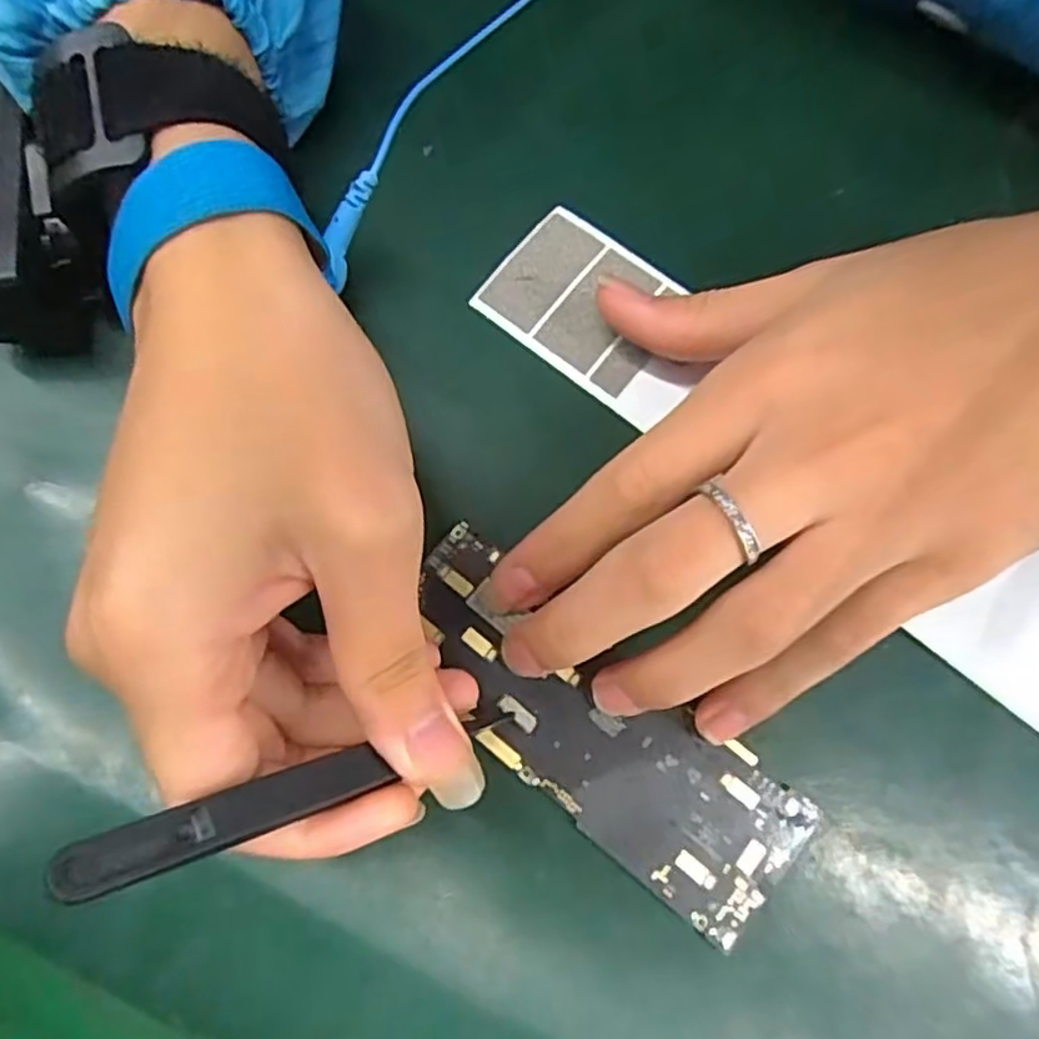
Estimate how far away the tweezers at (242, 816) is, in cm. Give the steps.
Edge pixels: (45, 883), (387, 763)
True span across the line of sight ≈ 7.9 cm
Span in the image = √((387 − 45)² + (883 − 763)²) = 362 px
Focal length ≈ 780 px
Depth = focal length × true span / span in the image = 780 × 7.9 / 362 = 17.0 cm
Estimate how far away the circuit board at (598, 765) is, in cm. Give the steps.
Edge pixels: (423, 579), (781, 878)
True span across the line of sight ≈ 12.8 cm
Span in the image = √((781 − 423)² + (878 − 579)²) = 466 px
Depth = focal length × true span / span in the image = 780 × 12.8 / 466 = 21.4 cm
